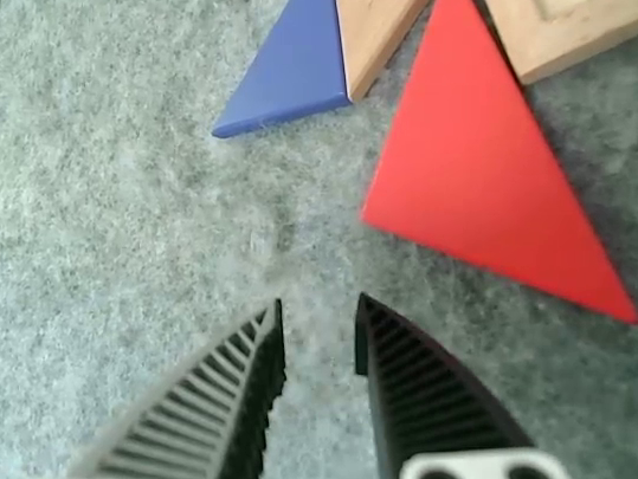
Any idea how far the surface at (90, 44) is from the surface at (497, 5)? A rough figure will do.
approximately 13 centimetres

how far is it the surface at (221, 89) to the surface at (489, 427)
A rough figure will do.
approximately 11 centimetres

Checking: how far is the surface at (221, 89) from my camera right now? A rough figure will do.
approximately 15 centimetres

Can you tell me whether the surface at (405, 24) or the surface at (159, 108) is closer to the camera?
the surface at (405, 24)

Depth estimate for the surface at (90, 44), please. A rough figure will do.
approximately 17 centimetres

